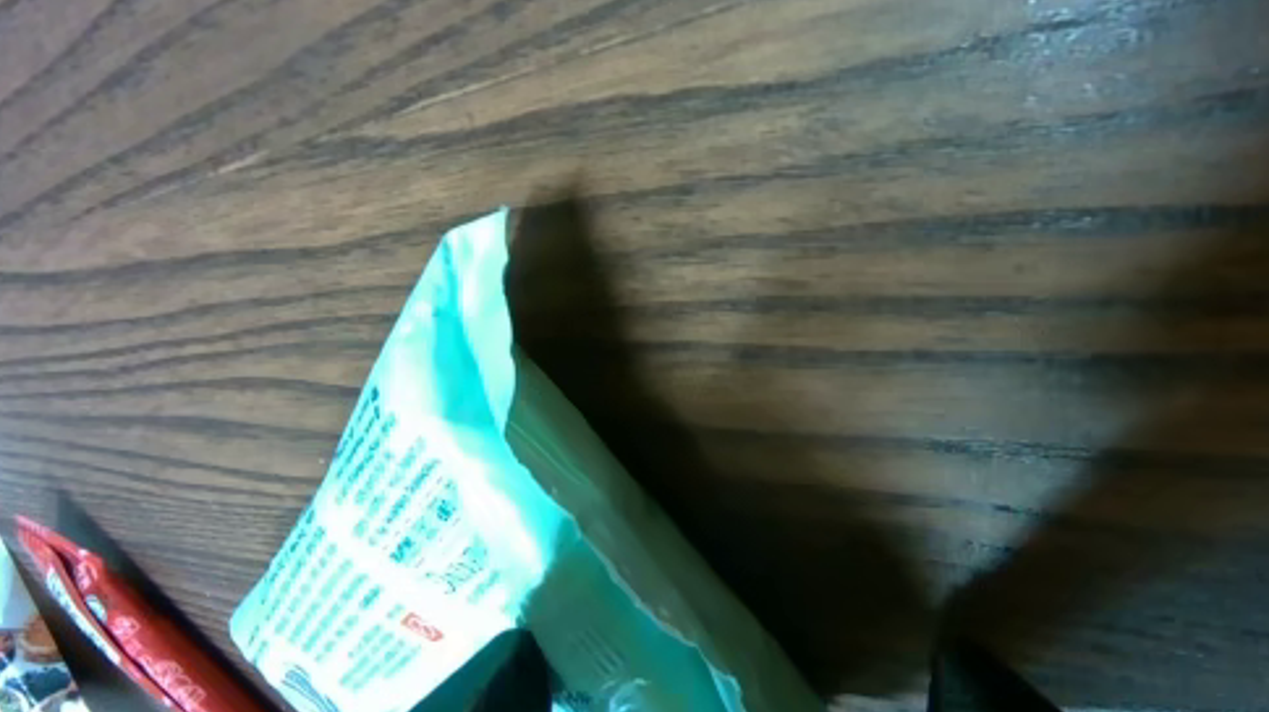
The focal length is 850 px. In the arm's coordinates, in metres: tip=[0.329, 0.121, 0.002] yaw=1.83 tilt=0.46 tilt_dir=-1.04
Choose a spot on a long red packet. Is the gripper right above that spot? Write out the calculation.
Long red packet: at (137, 634)
Where the gripper would land: (747, 677)
Gap right in the picture ≈ -0.170 m
Gap up in the picture ≈ -0.086 m, ignoring height (the point only appears above the landing spot because of the viewpoint)
Picture right, in the arm's axes = (cos(yaw), sin(yaw)) = (cos(1.83), sin(1.83)) = (-0.256, 0.967)
Picture up, in the arm's axes = (-sin(yaw), cos(yaw)) = (-0.967, -0.256)
Move = gap right · picture right + gap up · picture up = -0.170 · (-0.256, 0.967) + (-0.086) · (-0.967, -0.256) = (0.127, -0.142) m
New position = tip + move = (0.329, 0.121) + (0.127, -0.142) = (0.456, -0.021) m
Length of the move = √(0.127² + (-0.142)²) = 0.191 m
Lined up (within 0.02 m)? 0.191 ≥ 0.02, so no
